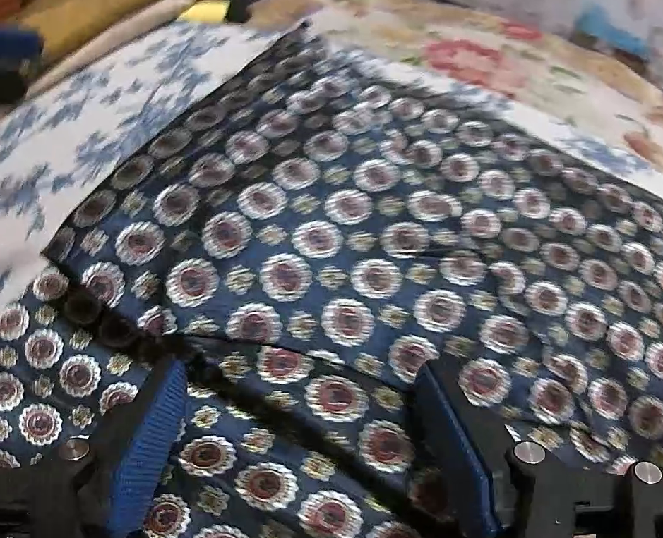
<question>For the log: distance between pixel [582, 92] and pixel [365, 1]? Measure in cm. Roughly is fine. Don't use digits.</question>
<answer>Sixty-six centimetres.</answer>
<question>How far do you reckon pixel [398, 433] is from pixel [206, 221]? Measure in cm. Roughly is fine. Don't use digits.</question>
<answer>Eleven centimetres.</answer>
<question>Based on this photo, what's the distance between pixel [554, 161] and pixel [539, 399]? Measure in cm. Roughly is fine. Don't use digits.</question>
<answer>Twelve centimetres.</answer>
<question>Where along the depth axis is pixel [206, 221], counting from the camera? Measure in cm. Roughly is fine. Don't use digits.</question>
<answer>Seventeen centimetres.</answer>
<question>Camera-to-pixel [365, 1] range? Measure in cm. Roughly is fine. Don't use digits.</question>
<answer>One hundred nine centimetres.</answer>
<question>Looking at this photo, what's the depth of pixel [582, 92]? Measure in cm. Roughly is fine. Don't use digits.</question>
<answer>Eighty-six centimetres.</answer>
<question>Pixel [398, 433] is how far from the camera? Measure in cm. Roughly is fine. Don't use digits.</question>
<answer>Twelve centimetres.</answer>
